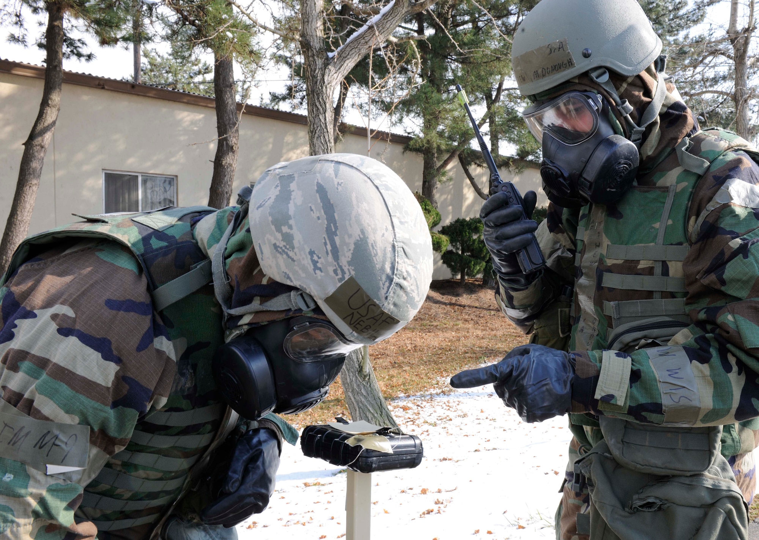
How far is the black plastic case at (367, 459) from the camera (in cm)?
195.0
